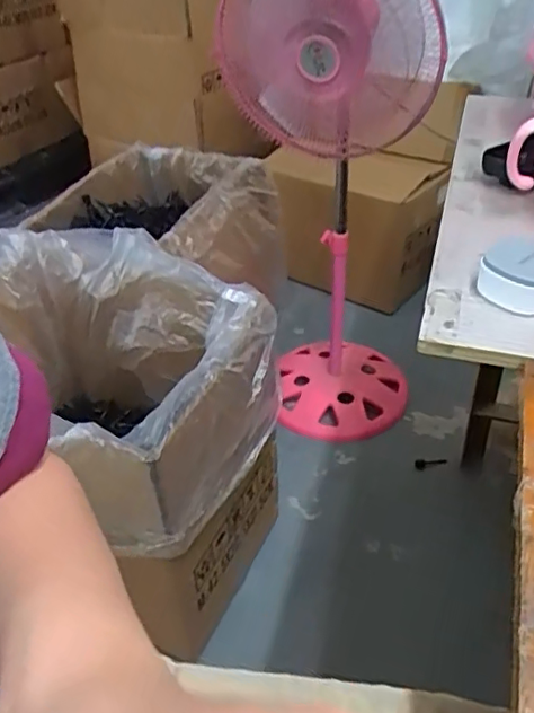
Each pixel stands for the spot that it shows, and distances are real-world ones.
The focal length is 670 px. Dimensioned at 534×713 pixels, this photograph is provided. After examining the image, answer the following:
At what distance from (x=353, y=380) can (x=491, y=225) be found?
90.3cm

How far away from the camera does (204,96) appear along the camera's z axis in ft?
5.584

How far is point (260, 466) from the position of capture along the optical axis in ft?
3.435

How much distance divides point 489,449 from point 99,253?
778 millimetres

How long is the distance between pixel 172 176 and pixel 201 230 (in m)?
0.302

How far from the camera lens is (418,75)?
104.4 cm

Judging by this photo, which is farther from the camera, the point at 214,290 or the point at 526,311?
the point at 214,290

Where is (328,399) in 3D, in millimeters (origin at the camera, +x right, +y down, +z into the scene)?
(128, 91, 1404)

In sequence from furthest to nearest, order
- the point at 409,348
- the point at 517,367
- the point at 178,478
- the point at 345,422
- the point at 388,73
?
1. the point at 409,348
2. the point at 345,422
3. the point at 388,73
4. the point at 178,478
5. the point at 517,367

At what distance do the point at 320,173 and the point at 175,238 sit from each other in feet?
1.686

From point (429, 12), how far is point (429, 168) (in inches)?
26.82

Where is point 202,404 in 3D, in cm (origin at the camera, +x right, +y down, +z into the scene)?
(-7.5, 5.5, 76.7)

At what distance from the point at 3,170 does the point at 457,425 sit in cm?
173.9

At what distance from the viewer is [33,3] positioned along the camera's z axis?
88.85 inches

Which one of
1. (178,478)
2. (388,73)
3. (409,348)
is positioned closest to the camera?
(178,478)

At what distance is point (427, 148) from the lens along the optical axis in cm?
150.8

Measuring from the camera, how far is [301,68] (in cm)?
101.3

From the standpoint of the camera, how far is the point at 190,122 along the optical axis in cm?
176.4

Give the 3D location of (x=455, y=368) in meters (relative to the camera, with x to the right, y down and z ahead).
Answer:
(0.439, 0.027, 1.561)

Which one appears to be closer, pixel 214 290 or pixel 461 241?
pixel 461 241

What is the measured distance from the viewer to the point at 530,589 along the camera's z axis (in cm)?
28.9

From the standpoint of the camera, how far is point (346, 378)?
1428 millimetres

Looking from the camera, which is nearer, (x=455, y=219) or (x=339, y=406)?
(x=455, y=219)
